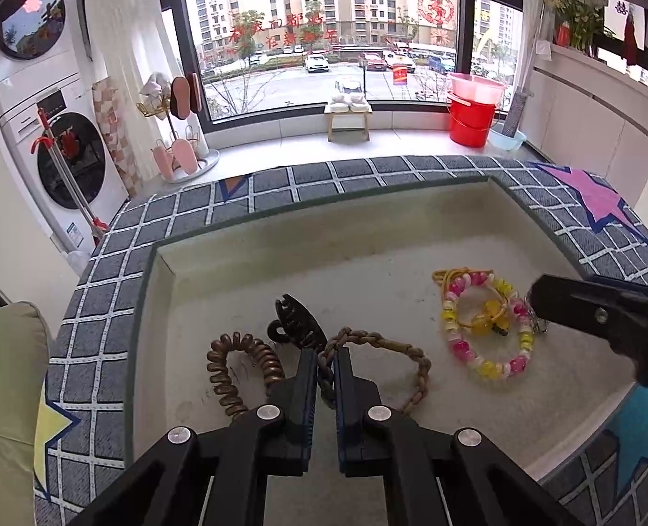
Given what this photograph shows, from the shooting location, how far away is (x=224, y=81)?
59.17 inches

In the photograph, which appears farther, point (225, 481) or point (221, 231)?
point (221, 231)

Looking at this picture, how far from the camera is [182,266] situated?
7.85 inches

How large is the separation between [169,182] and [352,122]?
45.06 inches

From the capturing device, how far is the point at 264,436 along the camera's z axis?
2.63 inches

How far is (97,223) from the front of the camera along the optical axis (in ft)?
2.886

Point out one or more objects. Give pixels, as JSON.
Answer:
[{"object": "bronze spiral coil hair tie", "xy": [240, 369]}, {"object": "brown braided cord bracelet", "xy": [398, 360]}]

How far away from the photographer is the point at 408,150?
5.006 ft

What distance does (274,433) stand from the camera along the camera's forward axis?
69mm

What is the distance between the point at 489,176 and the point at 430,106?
5.944 feet

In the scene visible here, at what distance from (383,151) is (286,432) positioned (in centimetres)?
164.0

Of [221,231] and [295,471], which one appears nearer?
[295,471]

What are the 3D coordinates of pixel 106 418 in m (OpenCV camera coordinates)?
(-0.144, 0.099, 0.128)

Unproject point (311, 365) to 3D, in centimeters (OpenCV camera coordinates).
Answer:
(-0.5, 3.8, 10.2)

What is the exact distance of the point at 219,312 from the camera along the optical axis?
18.1 cm

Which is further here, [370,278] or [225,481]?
[370,278]

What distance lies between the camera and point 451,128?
5.238ft

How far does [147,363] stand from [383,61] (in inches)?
78.21
